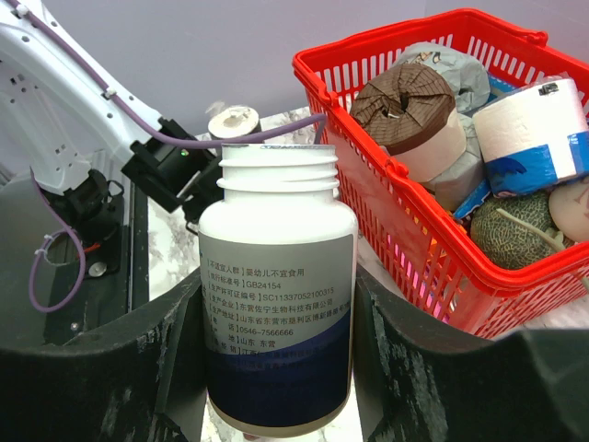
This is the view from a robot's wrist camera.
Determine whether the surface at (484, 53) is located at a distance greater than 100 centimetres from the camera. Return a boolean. False
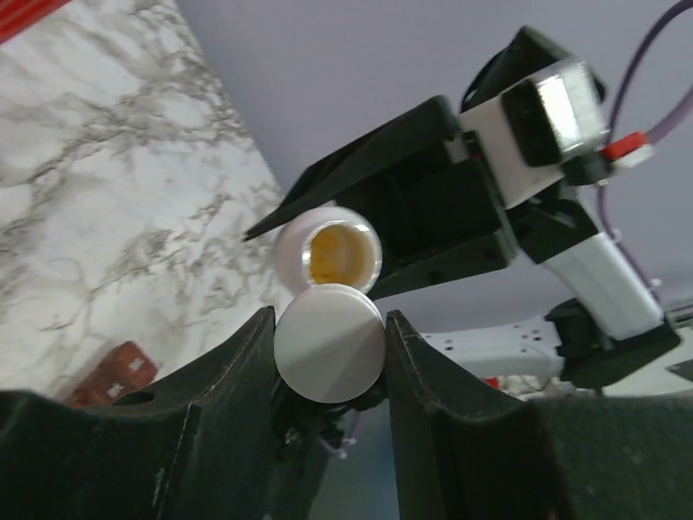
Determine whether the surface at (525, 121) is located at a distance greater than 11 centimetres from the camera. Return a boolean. True
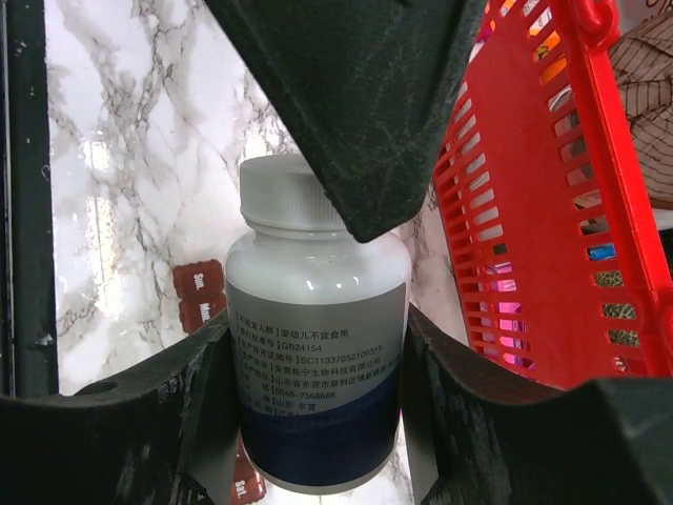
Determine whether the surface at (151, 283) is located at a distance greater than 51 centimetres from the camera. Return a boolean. False
